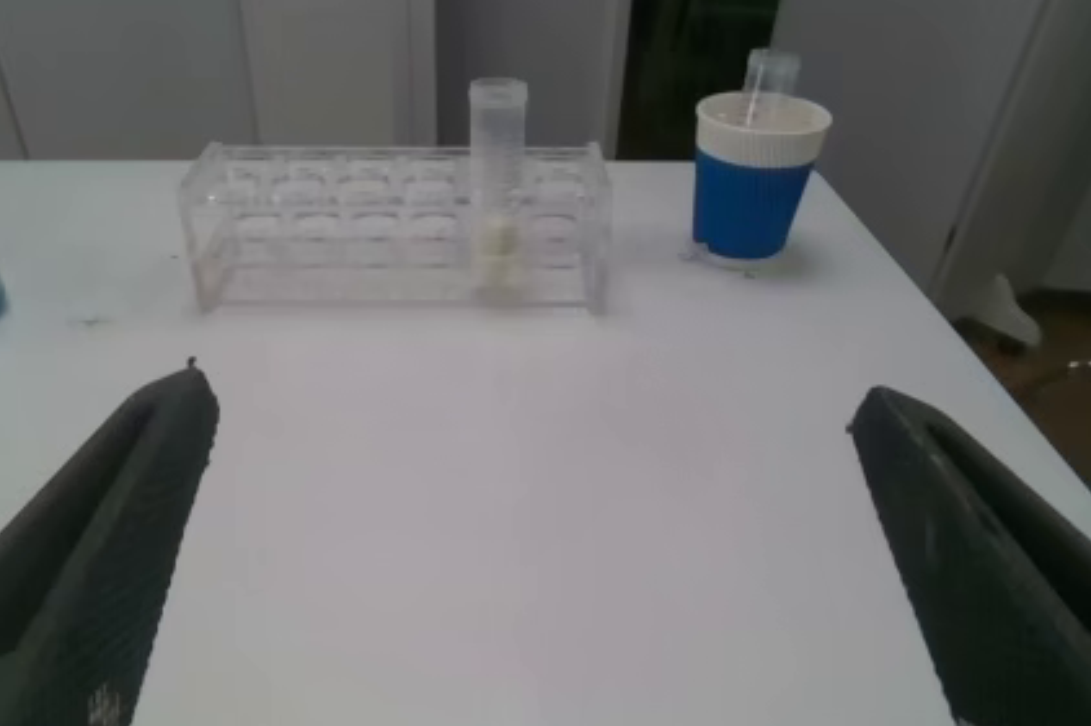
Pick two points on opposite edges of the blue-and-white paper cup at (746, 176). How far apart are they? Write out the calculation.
True size ~ 6.4 cm
Edge pixels: (697, 175), (808, 179)
Size in the image = sqrt((808 - 697)**2 + (179 - 175)**2) = 111 px
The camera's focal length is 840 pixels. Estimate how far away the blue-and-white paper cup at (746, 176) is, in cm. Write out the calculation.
Distance = focal length * true size / size in the image = 840 * 6.4 / 111 = 48.4 cm
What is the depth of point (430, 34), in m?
1.041
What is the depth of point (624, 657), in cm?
29.9
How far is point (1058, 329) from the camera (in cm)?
175.0
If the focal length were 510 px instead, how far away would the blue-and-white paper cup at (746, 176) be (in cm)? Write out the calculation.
Distance = focal length * true size / size in the image = 510 * 6.4 / 111 = 29.4 cm
